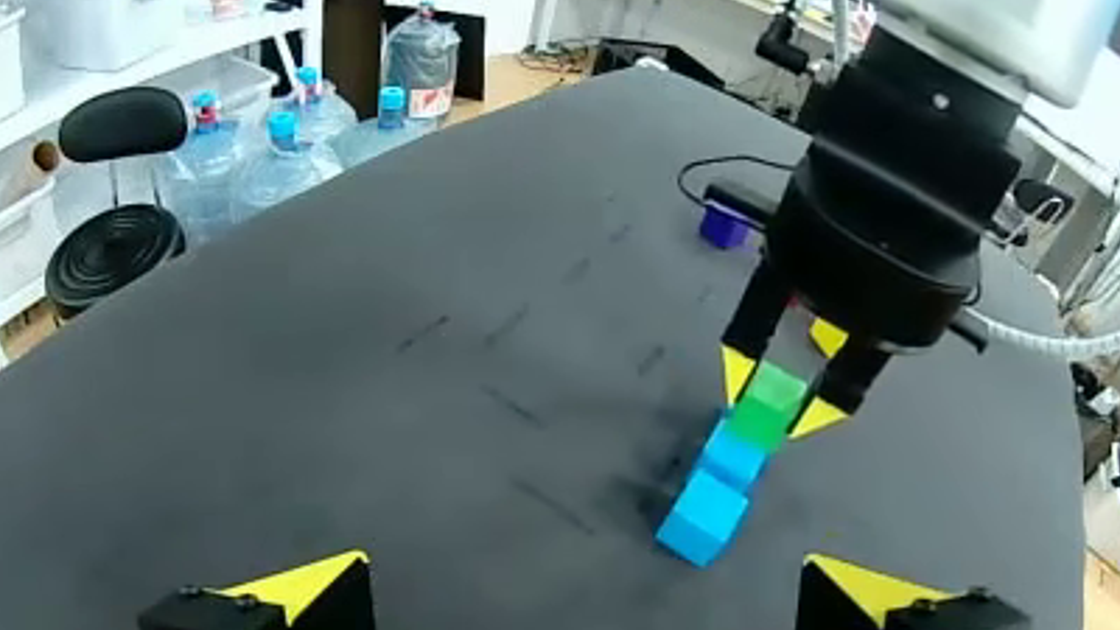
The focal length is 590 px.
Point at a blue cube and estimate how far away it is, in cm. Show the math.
Position in the image: (704, 519)
Edges: (681, 557), (724, 485)
Size in pixels = sqrt((724 - 681)**2 + (557 - 485)**2) = 84 px
Real size ~ 4.1 cm
Depth = focal length * real size / size in pixels = 590 * 4.1 / 84 = 28.8 cm
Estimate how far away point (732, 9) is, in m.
2.718
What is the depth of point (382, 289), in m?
0.365
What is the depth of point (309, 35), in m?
1.334
